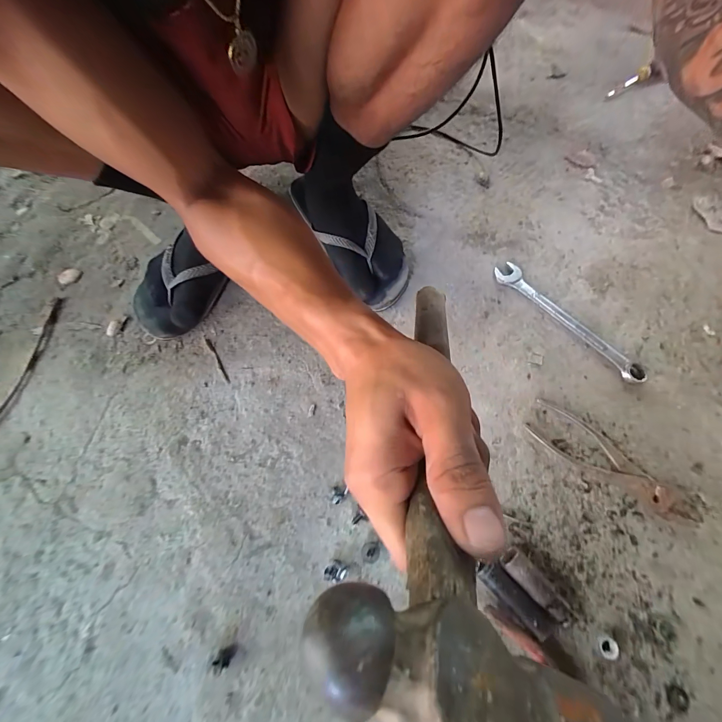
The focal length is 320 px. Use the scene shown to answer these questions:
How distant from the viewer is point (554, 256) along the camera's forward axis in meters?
0.484

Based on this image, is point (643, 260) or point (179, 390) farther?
point (643, 260)

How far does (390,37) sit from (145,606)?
0.536 metres

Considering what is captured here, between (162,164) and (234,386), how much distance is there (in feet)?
0.834

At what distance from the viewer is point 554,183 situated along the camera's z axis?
0.536 m

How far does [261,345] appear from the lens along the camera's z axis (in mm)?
431

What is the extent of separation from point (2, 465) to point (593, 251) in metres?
0.828

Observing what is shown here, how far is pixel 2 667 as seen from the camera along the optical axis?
0.308 m

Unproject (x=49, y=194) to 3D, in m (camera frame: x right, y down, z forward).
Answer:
(-0.504, -0.270, 0.516)

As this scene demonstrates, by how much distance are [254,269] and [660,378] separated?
50.6cm

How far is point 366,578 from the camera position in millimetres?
338

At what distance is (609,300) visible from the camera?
453mm

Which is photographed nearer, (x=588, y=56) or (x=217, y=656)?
(x=217, y=656)

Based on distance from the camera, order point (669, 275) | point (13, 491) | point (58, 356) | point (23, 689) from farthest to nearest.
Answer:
point (669, 275), point (58, 356), point (13, 491), point (23, 689)

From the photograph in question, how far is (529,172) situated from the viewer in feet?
1.779

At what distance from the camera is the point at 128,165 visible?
236 mm

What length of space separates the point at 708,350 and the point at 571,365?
0.622ft

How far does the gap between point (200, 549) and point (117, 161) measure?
0.365 meters

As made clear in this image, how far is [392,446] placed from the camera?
0.136 metres

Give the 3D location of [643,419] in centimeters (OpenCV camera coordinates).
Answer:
(34.7, 7.2, 39.2)

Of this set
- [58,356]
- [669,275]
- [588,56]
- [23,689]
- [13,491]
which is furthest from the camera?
[588,56]

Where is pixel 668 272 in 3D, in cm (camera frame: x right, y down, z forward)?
(45.5, -13.2, 47.3)

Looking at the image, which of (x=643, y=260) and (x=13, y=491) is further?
(x=643, y=260)
